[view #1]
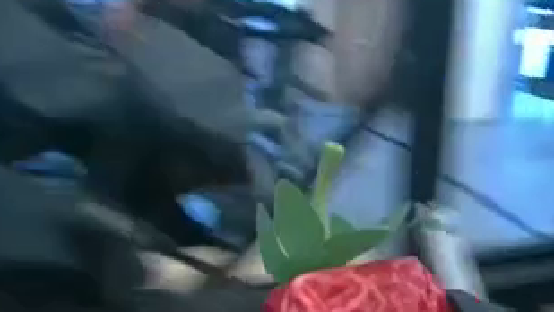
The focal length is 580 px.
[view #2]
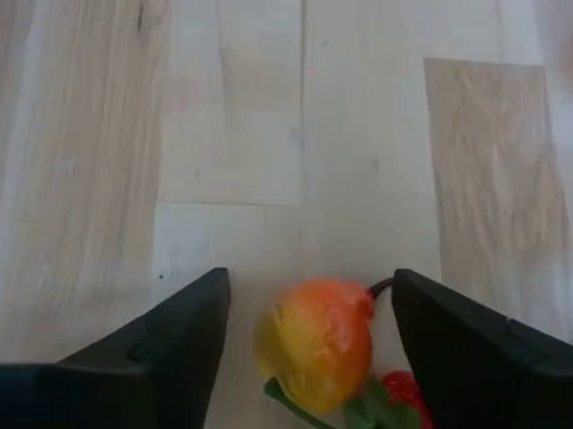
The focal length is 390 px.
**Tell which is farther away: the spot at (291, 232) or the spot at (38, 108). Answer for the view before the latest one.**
The spot at (38, 108)

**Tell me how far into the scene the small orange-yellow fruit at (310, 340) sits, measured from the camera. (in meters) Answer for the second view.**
Around 0.085 metres

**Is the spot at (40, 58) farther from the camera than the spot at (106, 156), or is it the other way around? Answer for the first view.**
The spot at (40, 58)

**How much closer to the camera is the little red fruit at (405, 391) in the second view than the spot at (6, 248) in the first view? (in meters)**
0.147 metres

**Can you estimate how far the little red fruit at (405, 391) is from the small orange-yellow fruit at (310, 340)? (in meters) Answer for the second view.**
Around 0.030 metres

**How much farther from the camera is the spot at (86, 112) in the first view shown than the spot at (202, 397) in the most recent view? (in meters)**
0.226 metres

